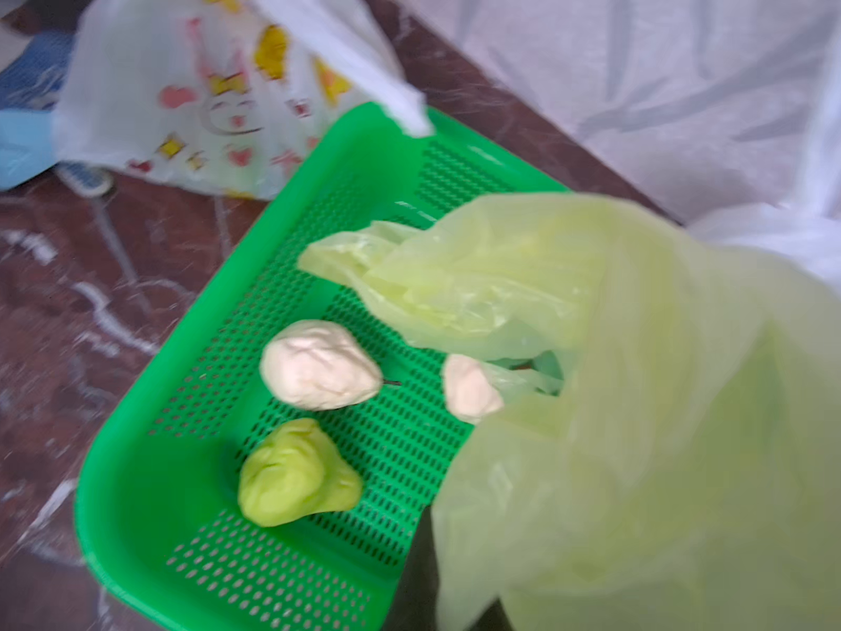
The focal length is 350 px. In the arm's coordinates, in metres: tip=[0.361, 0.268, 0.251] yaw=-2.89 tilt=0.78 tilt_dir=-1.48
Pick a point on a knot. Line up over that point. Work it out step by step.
Knot: pixel (803, 206)
Where the gripper would land: (444, 519)
Gap right in the image: about 0.255 m
Gap up in the image: about 0.160 m
Image right, in the arm's axes = (cos(yaw), sin(yaw)) = (cos(-2.89), sin(-2.89)) = (-0.969, -0.249)
Image up, in the arm's axes = (-sin(yaw), cos(yaw)) = (0.249, -0.969)
Move = gap right * image right + gap up * image up = 0.255 * (-0.969, -0.249) + 0.160 * (0.249, -0.969) = (-0.207, -0.219) m
New position = tip + move = (0.361, 0.268) + (-0.207, -0.219) = (0.154, 0.049) m
Length of the move = sqrt((-0.207)^2 + (-0.219)^2) = 0.301 m
Lined up before moving (within 0.02 m)? 0.301 >= 0.02, so no
